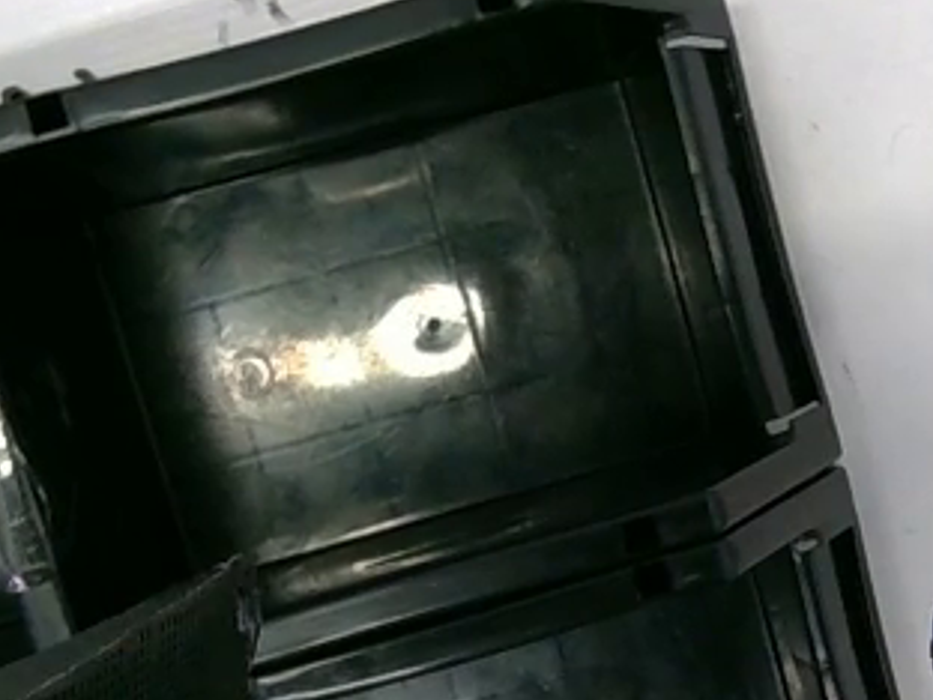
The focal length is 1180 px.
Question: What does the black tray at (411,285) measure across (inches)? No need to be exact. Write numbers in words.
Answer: Five inches.

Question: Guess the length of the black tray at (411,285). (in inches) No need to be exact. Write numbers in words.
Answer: Seven inches.

